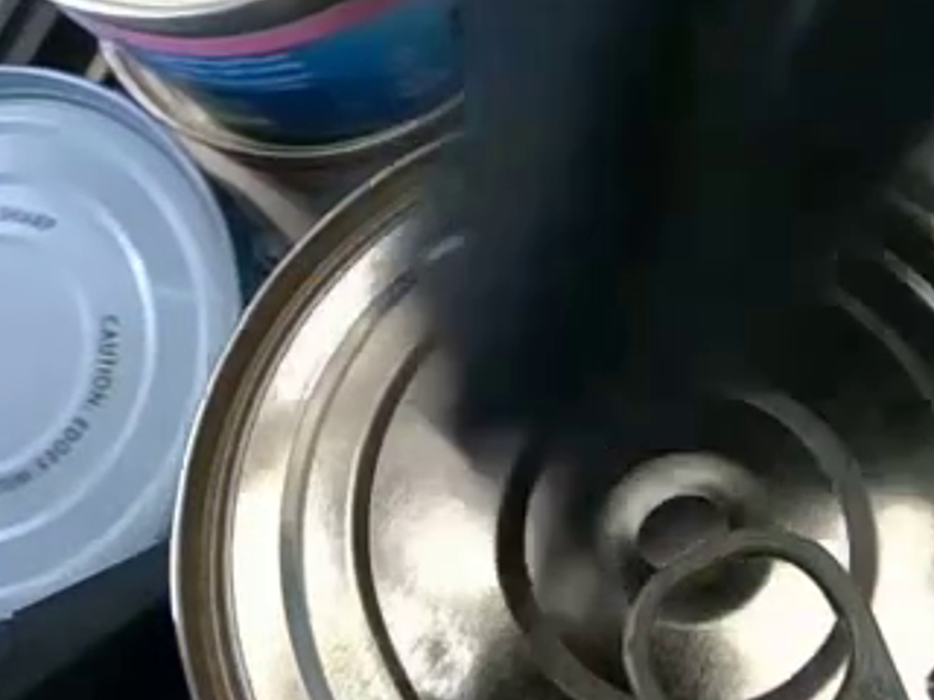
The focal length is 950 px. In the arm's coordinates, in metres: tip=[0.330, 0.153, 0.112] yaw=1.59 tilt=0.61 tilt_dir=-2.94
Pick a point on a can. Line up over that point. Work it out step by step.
Can: at (398, 608)
Spot straight below the gripper: (653, 539)
Error right in the image ≈ -0.020 m
Error up in the image ≈ -0.008 m
Image right, in the arm's axes = (cos(yaw), sin(yaw)) = (cos(1.59), sin(1.59)) = (-0.019, 1.000)
Image up, in the arm's axes = (-sin(yaw), cos(yaw)) = (-1.000, -0.019)
Move = error right * image right + error up * image up = -0.020 * (-0.019, 1.000) + (-0.008) * (-1.000, -0.019) = (0.008, -0.020) m
Goal = tip + move = (0.330, 0.153) + (0.008, -0.020) = (0.338, 0.133) m
Length of the move = sqrt(0.008^2 + (-0.020)^2) = 0.022 m
Already lined up (within 0.02 m)? 0.022 >= 0.02, so no
